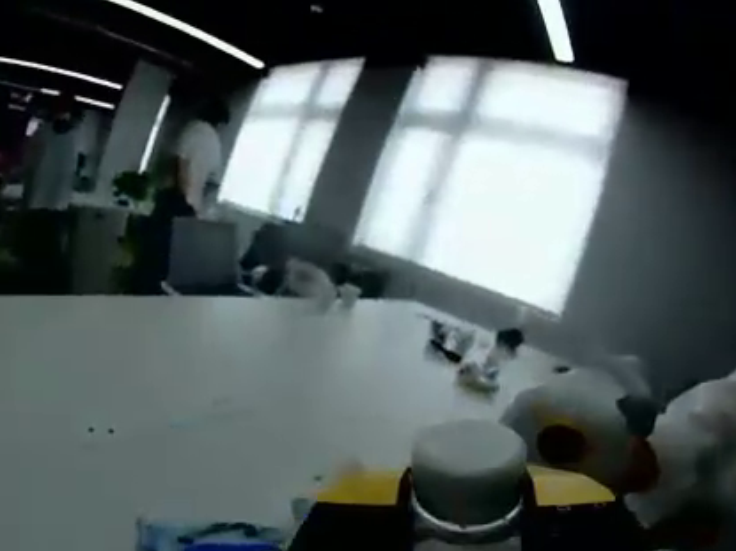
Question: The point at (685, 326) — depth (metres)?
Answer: 1.7

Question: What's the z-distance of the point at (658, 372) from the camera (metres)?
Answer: 1.8

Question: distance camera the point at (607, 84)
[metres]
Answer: 2.0

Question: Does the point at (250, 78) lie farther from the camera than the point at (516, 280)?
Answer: Yep.

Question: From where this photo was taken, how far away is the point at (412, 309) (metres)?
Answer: 1.9

